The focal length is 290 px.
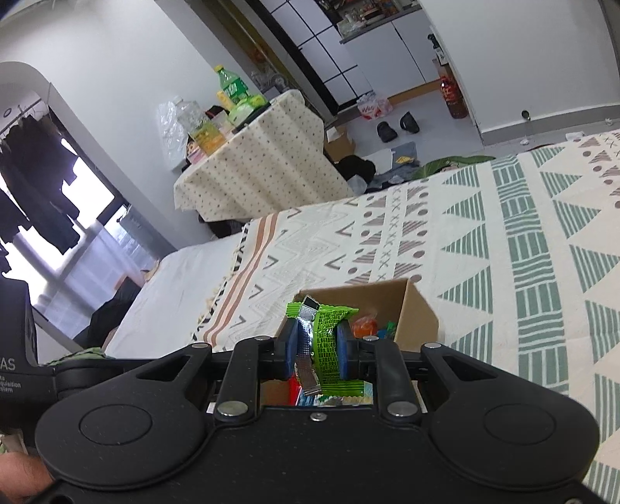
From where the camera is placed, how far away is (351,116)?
2699 millimetres

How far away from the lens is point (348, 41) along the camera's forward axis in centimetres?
198.9

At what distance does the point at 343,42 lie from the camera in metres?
2.007

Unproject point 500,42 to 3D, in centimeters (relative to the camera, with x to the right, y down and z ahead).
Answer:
(79.4, -92.0, 80.6)

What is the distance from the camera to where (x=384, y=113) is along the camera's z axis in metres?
2.183

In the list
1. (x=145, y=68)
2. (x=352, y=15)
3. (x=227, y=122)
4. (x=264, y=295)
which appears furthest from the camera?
(x=352, y=15)

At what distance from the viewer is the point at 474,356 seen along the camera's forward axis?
25.4 centimetres

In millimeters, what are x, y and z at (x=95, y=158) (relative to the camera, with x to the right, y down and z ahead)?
(-1354, -584, 1296)

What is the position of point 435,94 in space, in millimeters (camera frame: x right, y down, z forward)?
(955, -1306, 1960)

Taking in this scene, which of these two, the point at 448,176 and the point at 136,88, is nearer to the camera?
the point at 448,176

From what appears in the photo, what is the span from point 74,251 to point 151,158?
1.464m

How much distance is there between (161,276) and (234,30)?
113.89 inches

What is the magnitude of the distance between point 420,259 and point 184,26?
1.833 metres

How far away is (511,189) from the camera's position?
0.373 m

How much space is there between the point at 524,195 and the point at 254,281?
22.10 inches

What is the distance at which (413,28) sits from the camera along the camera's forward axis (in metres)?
1.705

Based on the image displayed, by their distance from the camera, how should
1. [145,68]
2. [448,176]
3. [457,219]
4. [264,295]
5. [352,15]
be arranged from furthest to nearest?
[352,15]
[145,68]
[264,295]
[448,176]
[457,219]

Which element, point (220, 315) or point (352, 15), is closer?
point (220, 315)

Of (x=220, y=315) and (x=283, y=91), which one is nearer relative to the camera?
(x=220, y=315)

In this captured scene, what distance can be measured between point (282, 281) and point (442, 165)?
44.36 inches

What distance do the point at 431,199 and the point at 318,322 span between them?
0.415 metres

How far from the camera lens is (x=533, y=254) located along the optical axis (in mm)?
284

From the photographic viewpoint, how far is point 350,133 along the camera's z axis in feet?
7.774
